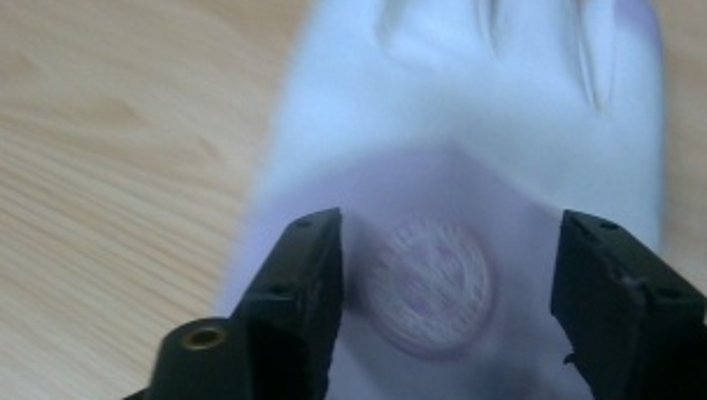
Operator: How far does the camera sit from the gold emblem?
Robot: I can't spot any gold emblem.
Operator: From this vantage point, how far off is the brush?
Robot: This image doesn't seem to have a brush in it.
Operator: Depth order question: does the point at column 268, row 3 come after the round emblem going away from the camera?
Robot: yes
